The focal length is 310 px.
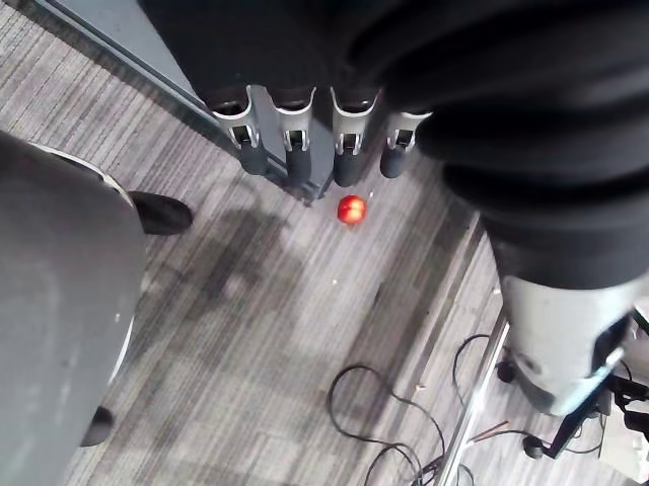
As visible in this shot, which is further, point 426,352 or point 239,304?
point 426,352

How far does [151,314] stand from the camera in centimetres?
53.8

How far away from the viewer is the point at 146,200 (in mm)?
491

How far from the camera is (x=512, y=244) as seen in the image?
0.076m

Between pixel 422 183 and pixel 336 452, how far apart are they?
653mm

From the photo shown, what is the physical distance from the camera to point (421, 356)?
2.554ft

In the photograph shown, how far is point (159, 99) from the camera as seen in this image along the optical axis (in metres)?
0.527

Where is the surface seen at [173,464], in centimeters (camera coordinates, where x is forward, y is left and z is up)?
(55.9, 29.2, -38.5)

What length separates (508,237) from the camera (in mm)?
75

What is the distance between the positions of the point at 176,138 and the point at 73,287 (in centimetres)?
45.8

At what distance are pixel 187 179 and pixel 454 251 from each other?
25.31 inches

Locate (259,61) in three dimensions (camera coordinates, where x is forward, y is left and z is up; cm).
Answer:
(7.5, 1.8, 4.6)

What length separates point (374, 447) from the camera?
73.4cm

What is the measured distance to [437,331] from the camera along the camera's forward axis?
0.796 metres

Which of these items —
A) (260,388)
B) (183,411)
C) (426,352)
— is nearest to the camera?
(183,411)

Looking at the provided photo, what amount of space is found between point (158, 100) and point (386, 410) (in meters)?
0.795

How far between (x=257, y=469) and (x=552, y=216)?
739 mm

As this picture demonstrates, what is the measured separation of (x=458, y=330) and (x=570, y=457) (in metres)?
0.726

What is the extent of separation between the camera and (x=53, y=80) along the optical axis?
467 millimetres

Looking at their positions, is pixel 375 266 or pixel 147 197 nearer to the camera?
pixel 147 197

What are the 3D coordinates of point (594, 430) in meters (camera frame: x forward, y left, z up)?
(1.097, -0.922, -0.637)

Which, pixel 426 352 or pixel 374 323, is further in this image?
pixel 426 352

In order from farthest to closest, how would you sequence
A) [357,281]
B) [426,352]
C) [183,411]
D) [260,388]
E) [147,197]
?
[426,352], [357,281], [260,388], [183,411], [147,197]
